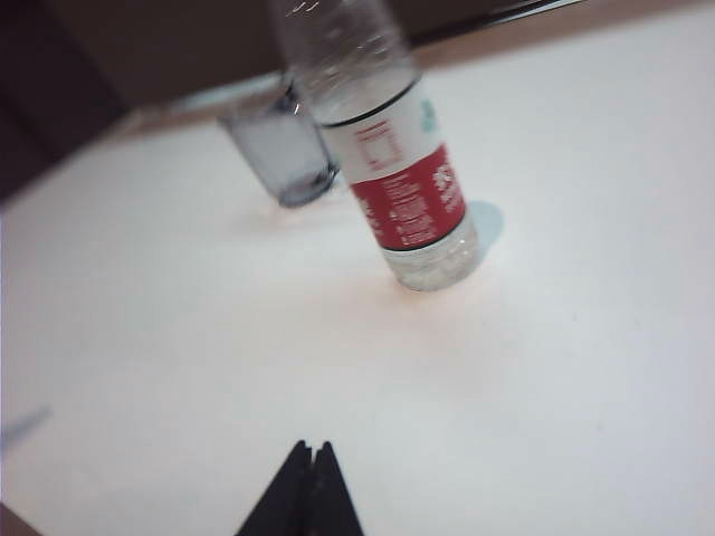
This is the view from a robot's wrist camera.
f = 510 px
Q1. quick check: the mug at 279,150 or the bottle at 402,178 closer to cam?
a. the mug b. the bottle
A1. b

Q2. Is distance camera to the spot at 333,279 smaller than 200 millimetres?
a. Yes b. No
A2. b

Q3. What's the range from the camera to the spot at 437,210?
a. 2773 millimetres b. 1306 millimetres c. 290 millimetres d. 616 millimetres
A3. c

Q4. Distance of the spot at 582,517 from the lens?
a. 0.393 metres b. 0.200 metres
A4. b

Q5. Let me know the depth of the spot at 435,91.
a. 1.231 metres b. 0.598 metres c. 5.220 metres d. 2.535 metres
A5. b

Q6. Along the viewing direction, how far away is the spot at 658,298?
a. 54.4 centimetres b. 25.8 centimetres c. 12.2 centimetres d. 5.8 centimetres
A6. b

